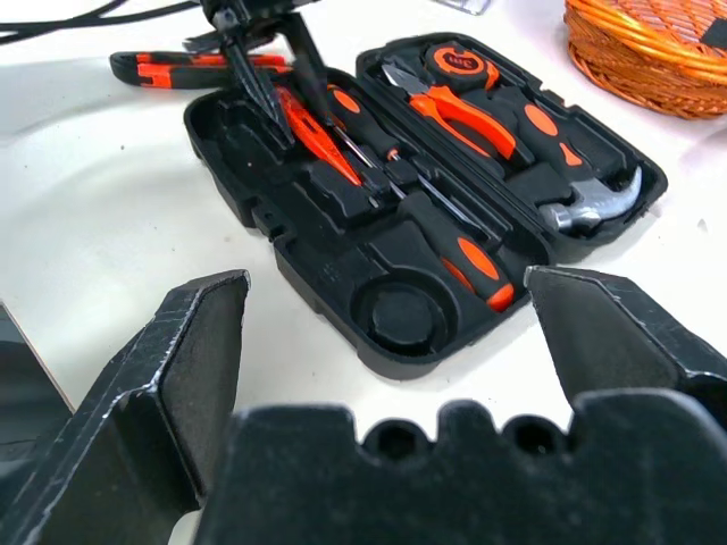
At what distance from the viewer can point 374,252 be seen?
265mm

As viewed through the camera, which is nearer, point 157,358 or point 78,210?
point 157,358

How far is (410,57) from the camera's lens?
0.39 meters

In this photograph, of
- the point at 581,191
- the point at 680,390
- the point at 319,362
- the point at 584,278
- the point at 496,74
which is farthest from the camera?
the point at 496,74

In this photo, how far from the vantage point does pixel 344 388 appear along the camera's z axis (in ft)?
0.78

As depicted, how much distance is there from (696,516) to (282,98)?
322 mm

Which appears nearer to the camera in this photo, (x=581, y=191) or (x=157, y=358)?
(x=157, y=358)

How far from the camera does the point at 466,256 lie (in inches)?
10.44

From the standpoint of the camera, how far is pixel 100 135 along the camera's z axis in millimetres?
326

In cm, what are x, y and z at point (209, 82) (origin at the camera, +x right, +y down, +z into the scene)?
(-12.0, -15.3, 35.9)

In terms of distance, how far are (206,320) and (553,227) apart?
271mm

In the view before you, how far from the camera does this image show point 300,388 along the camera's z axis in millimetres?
233

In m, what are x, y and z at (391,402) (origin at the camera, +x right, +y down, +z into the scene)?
(0.017, 0.069, 0.235)

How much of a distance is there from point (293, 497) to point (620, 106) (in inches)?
21.36

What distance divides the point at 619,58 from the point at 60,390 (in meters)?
0.50

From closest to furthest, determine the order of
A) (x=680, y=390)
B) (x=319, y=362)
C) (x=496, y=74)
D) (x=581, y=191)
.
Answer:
1. (x=680, y=390)
2. (x=319, y=362)
3. (x=581, y=191)
4. (x=496, y=74)

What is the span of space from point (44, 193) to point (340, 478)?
0.32m

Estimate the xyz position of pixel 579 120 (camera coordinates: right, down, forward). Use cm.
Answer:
(17.8, -12.1, 35.7)

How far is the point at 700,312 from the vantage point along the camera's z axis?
30.5 cm

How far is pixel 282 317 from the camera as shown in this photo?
25.7 centimetres

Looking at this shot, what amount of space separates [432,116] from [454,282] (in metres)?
0.15

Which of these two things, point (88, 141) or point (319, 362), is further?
point (88, 141)

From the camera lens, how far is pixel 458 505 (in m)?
0.05
